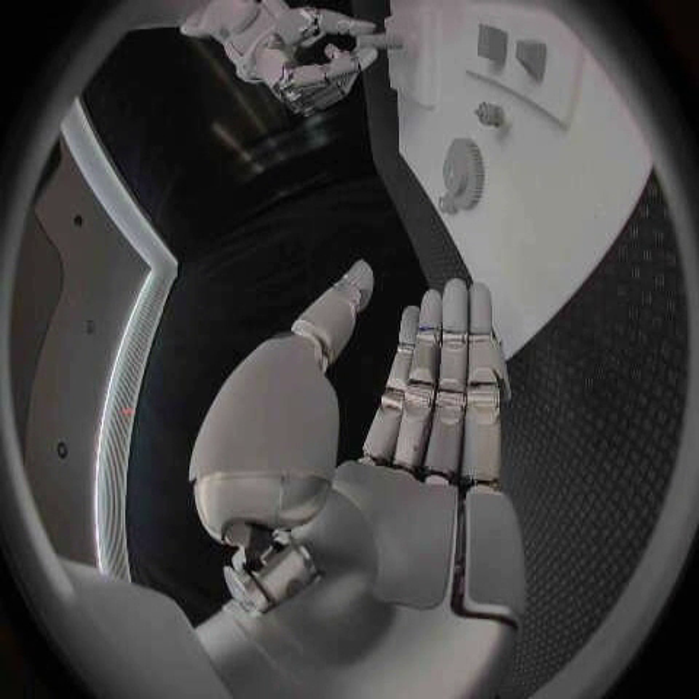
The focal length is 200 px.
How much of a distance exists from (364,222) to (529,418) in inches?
42.03

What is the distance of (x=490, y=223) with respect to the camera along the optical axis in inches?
5.58

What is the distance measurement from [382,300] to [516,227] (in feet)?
2.103

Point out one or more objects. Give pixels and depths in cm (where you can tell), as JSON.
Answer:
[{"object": "board", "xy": [581, 191]}, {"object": "gear", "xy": [463, 174], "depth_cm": 13.8}]

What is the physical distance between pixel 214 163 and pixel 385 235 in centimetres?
94.6

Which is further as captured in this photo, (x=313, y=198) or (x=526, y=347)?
(x=313, y=198)

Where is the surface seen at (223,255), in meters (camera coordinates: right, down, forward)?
(-0.824, -0.487, 1.067)

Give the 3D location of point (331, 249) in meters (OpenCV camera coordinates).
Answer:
(-0.110, -0.415, 0.976)

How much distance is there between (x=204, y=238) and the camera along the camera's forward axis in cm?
103.1

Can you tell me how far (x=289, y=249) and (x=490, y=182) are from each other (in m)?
1.048

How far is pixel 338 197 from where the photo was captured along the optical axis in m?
1.074

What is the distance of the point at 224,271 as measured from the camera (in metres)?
1.030

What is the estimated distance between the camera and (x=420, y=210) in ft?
0.985

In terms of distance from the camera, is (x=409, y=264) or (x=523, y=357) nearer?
(x=523, y=357)

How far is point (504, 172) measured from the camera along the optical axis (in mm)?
104

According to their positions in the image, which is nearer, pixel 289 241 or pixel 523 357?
pixel 523 357

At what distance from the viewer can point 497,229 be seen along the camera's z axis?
5.28 inches

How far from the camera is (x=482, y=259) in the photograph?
0.550 feet
